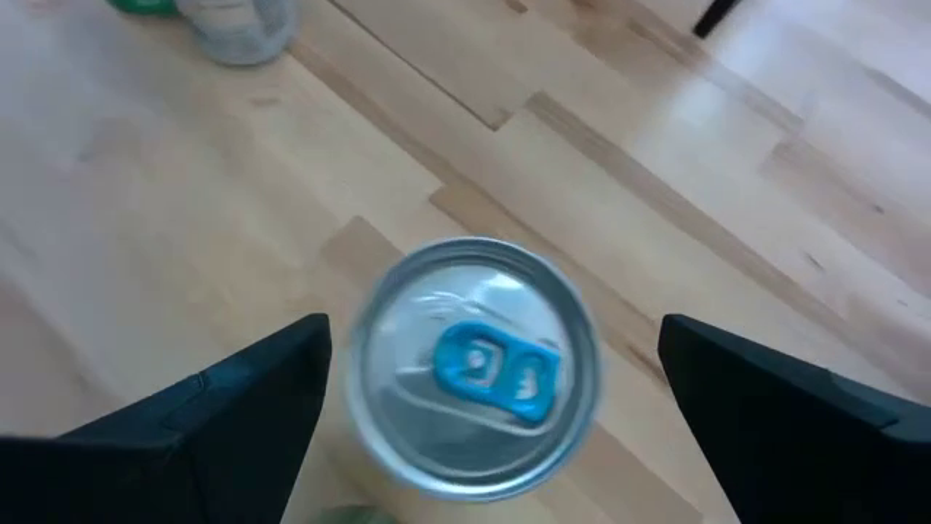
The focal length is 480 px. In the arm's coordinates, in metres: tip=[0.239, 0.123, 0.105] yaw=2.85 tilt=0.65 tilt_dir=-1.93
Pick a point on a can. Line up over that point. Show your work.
Can: at (473, 370)
Where the gripper would land: (509, 340)
Gap right in the picture ≈ -0.009 m
Gap up in the picture ≈ -0.008 m
Picture right, in the arm's axes = (cos(yaw), sin(yaw)) = (cos(2.85), sin(2.85)) = (-0.958, 0.287)
Picture up, in the arm's axes = (-sin(yaw), cos(yaw)) = (-0.287, -0.958)
Move = gap right · picture right + gap up · picture up = -0.009 · (-0.958, 0.287) + (-0.008) · (-0.287, -0.958) = (0.011, 0.005) m
New position = tip + move = (0.239, 0.123) + (0.011, 0.005) = (0.250, 0.128) m
Distance to move = √(0.011² + 0.005²) = 0.012 m
Lined up already (within 0.02 m)? 0.012 < 0.02, so yes
